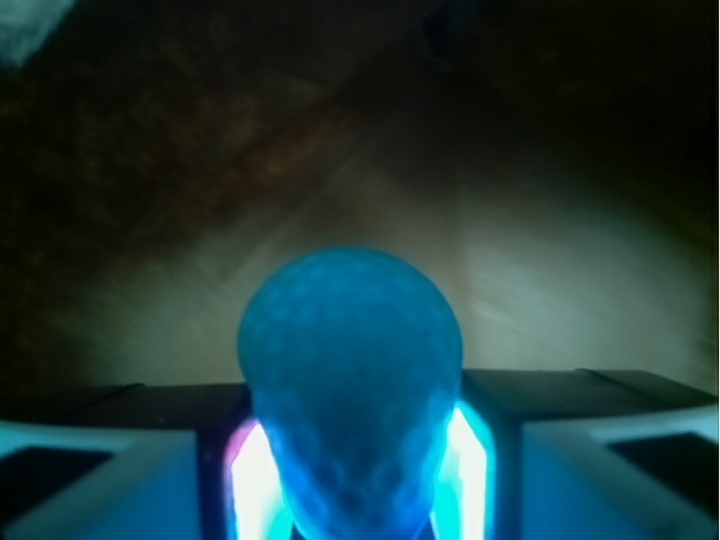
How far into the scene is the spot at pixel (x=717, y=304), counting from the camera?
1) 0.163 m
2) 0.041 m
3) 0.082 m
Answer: 3)
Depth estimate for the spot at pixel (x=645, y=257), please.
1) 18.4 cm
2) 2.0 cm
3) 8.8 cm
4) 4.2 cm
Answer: 3)
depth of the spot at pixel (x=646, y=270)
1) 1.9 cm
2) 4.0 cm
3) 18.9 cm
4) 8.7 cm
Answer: 4)
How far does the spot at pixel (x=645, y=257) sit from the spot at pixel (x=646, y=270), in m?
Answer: 0.004 m
